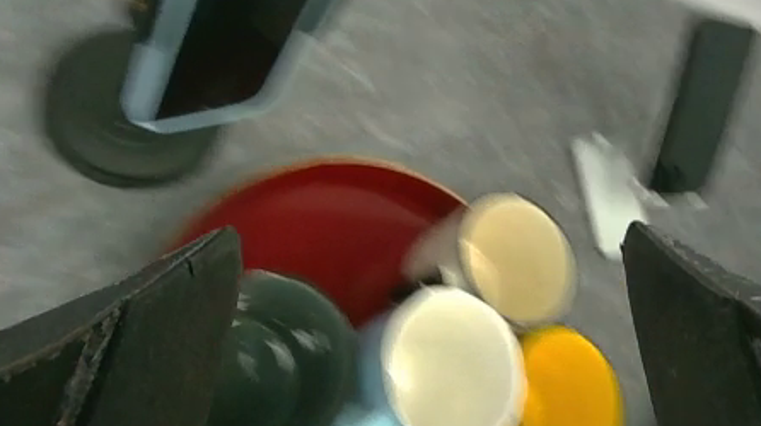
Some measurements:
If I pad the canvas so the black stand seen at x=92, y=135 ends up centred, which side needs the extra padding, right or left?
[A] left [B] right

A

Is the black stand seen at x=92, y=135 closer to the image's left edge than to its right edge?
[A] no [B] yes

B

